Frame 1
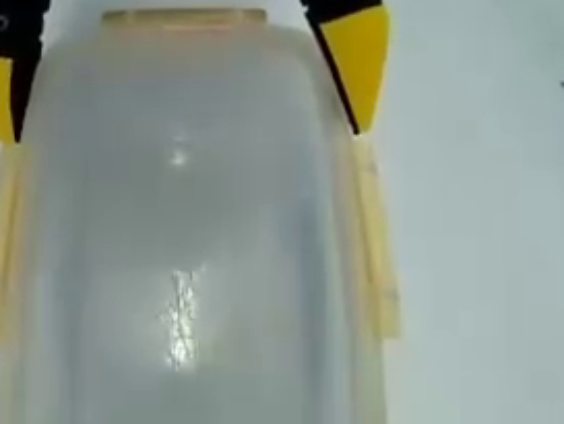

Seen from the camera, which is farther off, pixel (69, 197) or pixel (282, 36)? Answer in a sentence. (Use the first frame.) The more distant is pixel (282, 36).
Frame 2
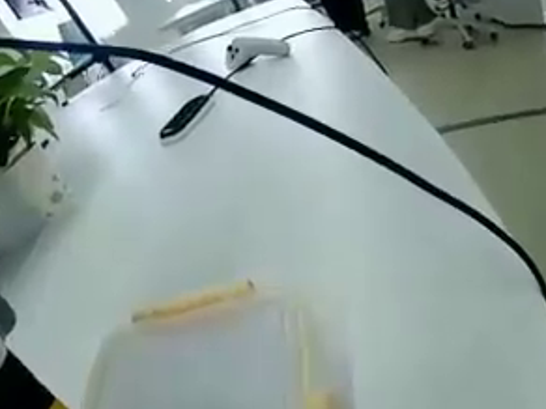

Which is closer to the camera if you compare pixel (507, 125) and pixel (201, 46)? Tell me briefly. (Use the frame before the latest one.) Going with pixel (201, 46).
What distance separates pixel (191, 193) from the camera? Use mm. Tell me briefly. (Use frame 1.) Looks like 158mm.
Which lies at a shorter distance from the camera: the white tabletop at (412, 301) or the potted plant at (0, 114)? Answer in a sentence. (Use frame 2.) The white tabletop is in front.
